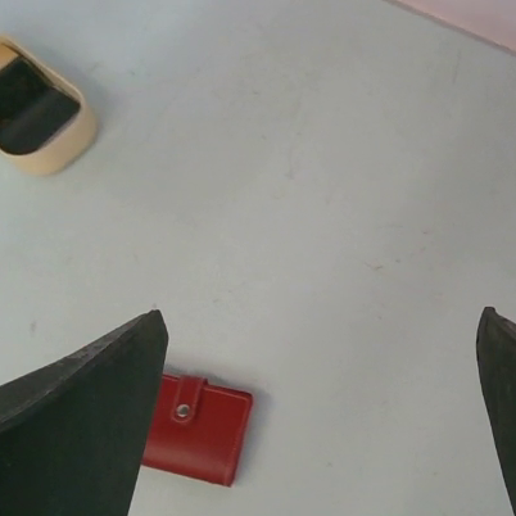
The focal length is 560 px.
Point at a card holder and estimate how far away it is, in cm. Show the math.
Position in the image: (202, 410)
Edges: (186, 475), (209, 384)
Apparent size = √((209 - 186)² + (475 - 384)²) = 94 px
True size ≈ 7.3 cm
Depth = focal length × true size / apparent size = 560 × 7.3 / 94 = 43.5 cm
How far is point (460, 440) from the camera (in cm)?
45.9
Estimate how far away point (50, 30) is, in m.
0.676
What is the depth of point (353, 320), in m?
0.506
